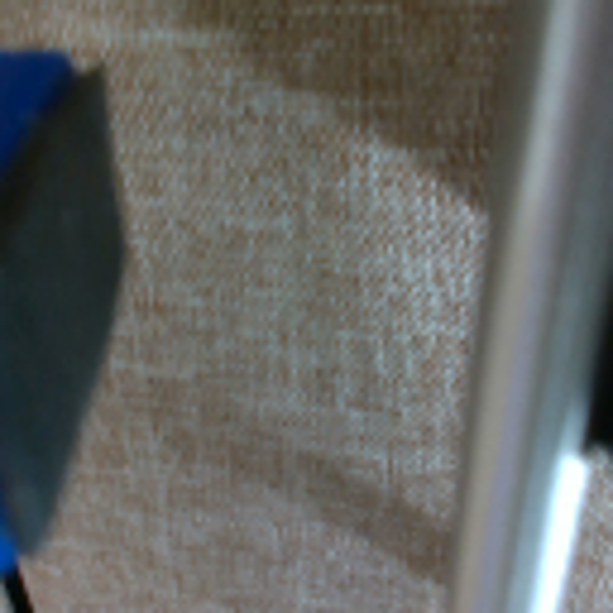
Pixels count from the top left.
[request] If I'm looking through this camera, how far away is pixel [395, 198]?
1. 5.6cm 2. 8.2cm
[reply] 2
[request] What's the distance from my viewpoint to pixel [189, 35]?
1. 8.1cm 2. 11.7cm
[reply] 1
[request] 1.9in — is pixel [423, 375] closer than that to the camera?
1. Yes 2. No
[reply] 2
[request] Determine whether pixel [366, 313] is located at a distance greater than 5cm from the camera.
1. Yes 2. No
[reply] 1
